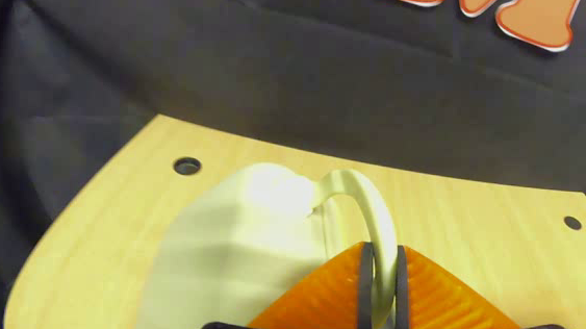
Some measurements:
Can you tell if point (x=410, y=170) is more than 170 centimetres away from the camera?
no
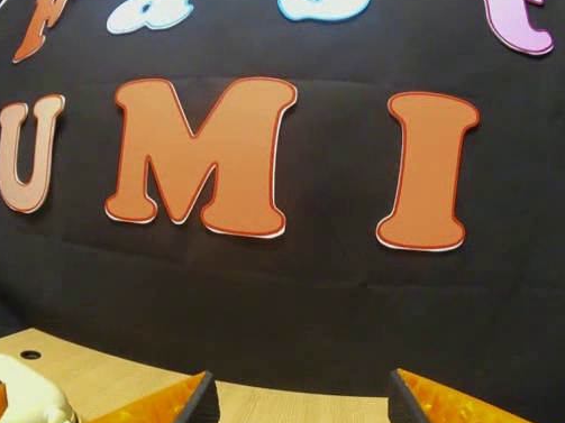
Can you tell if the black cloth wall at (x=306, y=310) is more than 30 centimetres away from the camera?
yes
